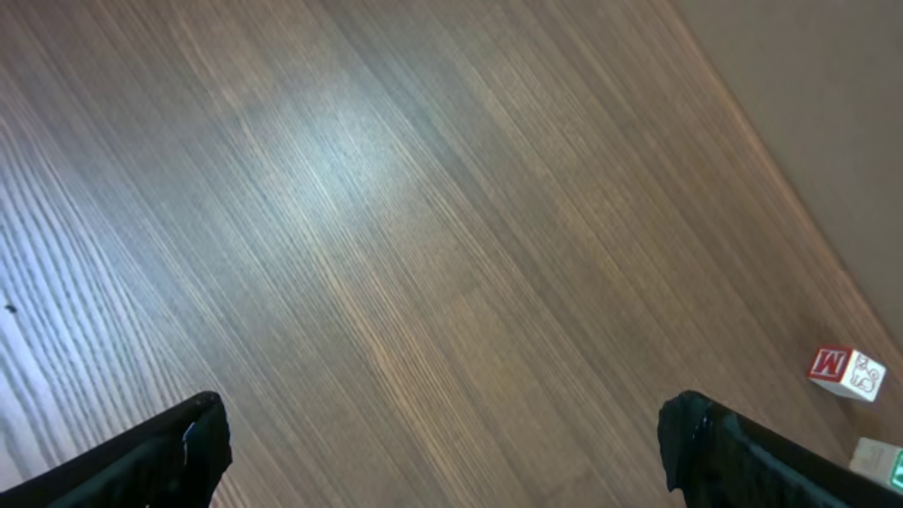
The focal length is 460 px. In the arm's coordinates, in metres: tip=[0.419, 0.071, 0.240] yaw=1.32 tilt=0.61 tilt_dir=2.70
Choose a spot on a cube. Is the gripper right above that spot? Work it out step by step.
Cube: at (844, 371)
Going straight down, the gripper lands at: (406, 349)
Gap right in the picture ≈ 0.336 m
Gap up in the picture ≈ -0.017 m
Picture right, in the arm's axes = (cos(yaw), sin(yaw)) = (cos(1.32), sin(1.32)) = (0.248, 0.969)
Picture up, in the arm's axes = (-sin(yaw), cos(yaw)) = (-0.969, 0.248)
Move = gap right × picture right + gap up × picture up = 0.336 × (0.248, 0.969) + (-0.017) × (-0.969, 0.248) = (0.100, 0.321) m
New position = tip + move = (0.419, 0.071) + (0.100, 0.321) = (0.519, 0.392) m
Distance to move = √(0.100² + 0.321²) = 0.336 m
Lined up (within 0.02 m)? 0.336 ≥ 0.02, so no
